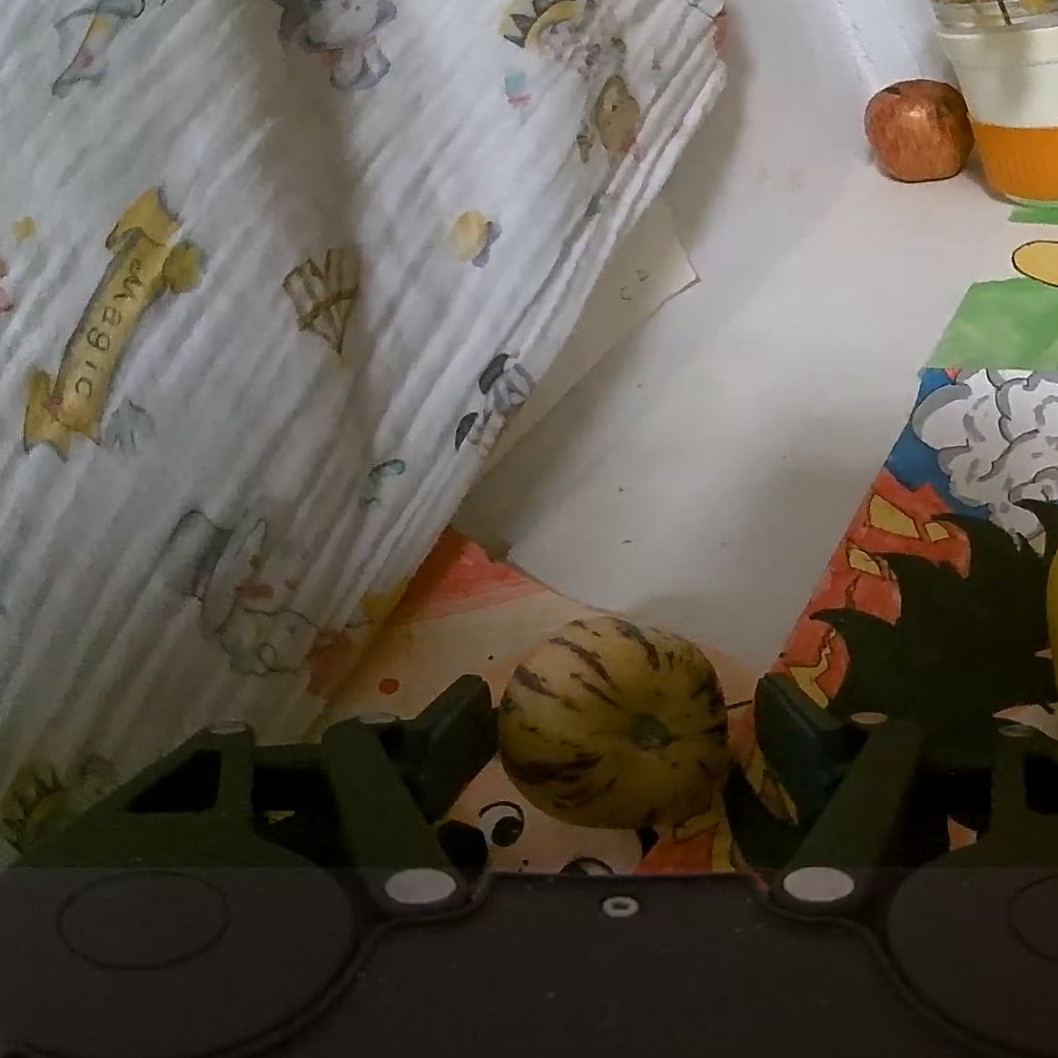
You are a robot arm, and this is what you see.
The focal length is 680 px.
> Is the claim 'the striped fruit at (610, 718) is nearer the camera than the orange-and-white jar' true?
Yes
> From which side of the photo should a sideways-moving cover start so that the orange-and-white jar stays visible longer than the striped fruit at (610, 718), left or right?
Left
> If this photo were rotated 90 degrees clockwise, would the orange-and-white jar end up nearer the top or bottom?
Bottom
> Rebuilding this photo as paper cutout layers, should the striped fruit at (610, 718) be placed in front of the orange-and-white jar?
Yes
